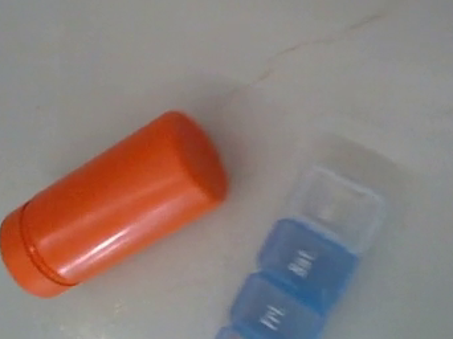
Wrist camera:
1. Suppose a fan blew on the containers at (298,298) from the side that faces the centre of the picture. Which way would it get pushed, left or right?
Right
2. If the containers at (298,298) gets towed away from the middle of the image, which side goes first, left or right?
Right
